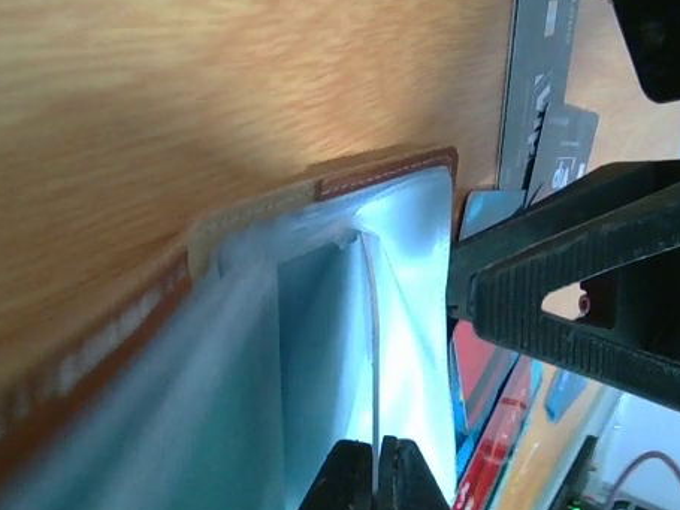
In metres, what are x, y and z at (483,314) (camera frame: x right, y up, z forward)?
(0.032, -0.013, 0.128)

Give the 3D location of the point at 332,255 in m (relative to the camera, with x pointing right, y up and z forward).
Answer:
(-0.001, 0.000, 0.114)

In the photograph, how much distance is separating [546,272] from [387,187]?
4.0 cm

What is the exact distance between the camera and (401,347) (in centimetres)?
13.2

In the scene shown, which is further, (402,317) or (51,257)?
(402,317)

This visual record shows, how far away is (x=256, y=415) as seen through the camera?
0.104 metres

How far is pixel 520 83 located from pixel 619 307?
7.5 cm

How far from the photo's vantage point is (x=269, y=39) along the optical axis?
0.314 ft

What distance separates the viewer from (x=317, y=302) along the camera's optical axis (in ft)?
0.368

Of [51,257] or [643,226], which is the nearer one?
[51,257]

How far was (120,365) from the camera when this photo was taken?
0.084m

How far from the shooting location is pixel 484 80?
0.538 ft

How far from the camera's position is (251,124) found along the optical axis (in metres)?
0.098

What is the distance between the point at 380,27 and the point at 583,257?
6.5cm

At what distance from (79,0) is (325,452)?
0.289 feet

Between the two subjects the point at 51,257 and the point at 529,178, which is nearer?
the point at 51,257

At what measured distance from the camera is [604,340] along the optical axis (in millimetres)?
128

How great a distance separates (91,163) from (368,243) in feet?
0.192

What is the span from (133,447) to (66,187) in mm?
38

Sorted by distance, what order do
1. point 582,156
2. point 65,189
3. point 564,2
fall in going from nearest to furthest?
point 65,189 → point 564,2 → point 582,156

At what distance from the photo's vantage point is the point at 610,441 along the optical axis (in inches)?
28.34

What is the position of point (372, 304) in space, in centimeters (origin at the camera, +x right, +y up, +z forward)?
(0.7, -1.0, 11.9)

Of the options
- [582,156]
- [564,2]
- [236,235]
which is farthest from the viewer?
[582,156]
